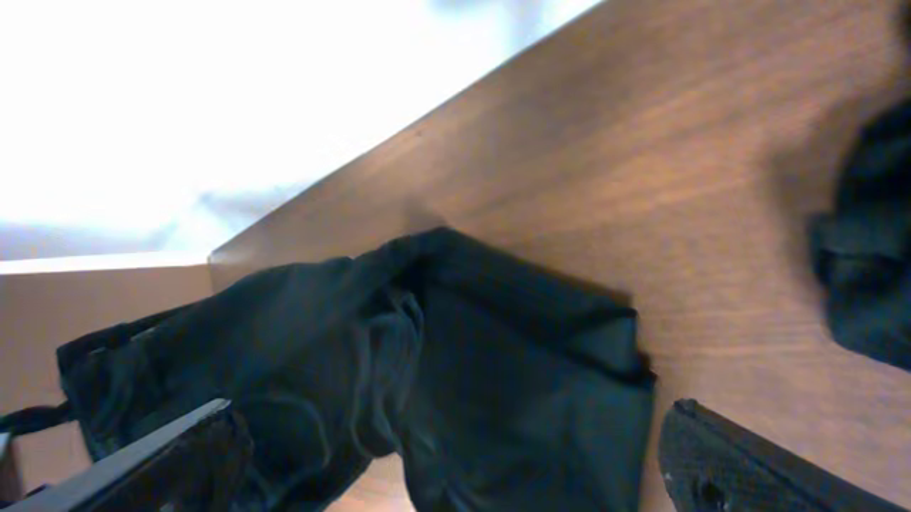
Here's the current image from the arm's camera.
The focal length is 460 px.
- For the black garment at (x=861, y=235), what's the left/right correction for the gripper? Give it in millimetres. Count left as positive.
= -166
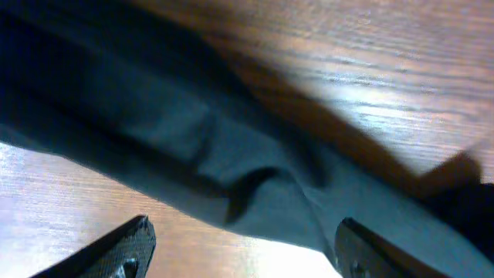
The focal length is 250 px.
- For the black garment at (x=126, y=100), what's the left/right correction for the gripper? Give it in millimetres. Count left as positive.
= 58
